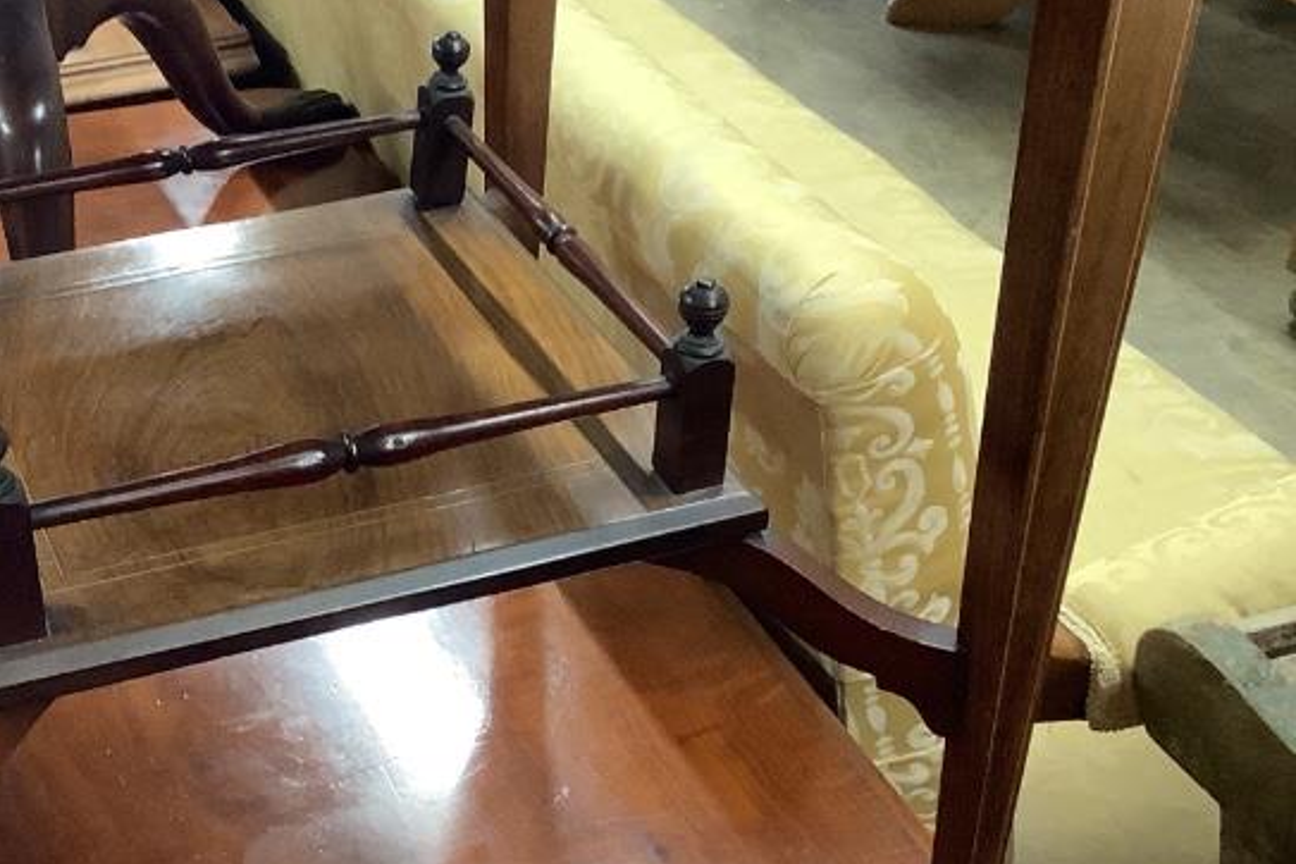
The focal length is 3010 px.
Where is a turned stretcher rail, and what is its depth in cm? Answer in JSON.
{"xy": [340, 452], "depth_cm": 105.6}
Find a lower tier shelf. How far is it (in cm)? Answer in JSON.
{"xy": [266, 383], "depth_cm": 119.6}
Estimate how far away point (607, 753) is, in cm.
129.8
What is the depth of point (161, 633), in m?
1.018
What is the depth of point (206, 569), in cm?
106.0
